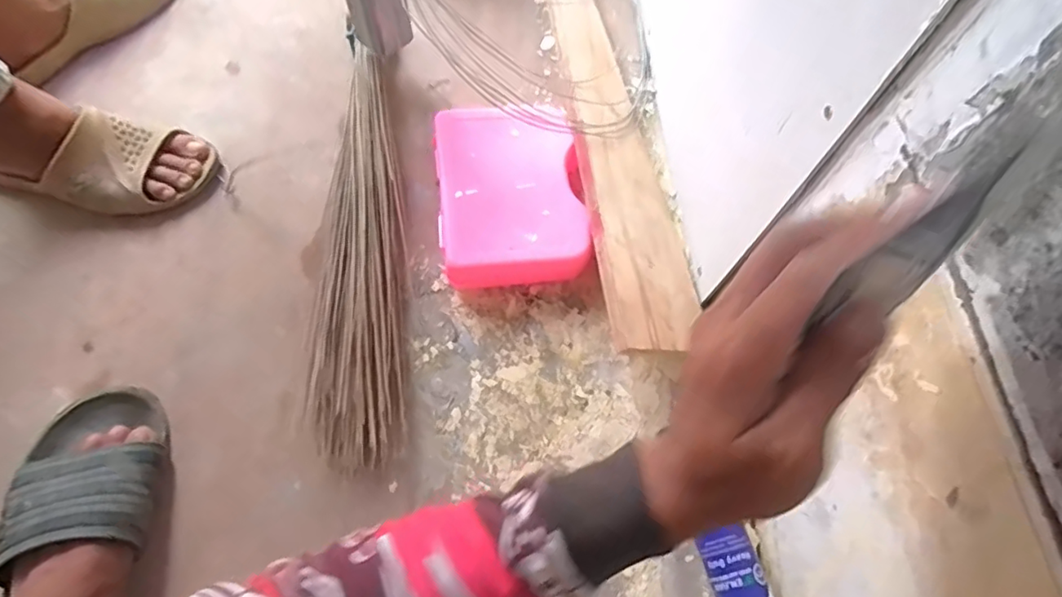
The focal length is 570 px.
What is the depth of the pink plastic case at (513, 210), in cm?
65.0
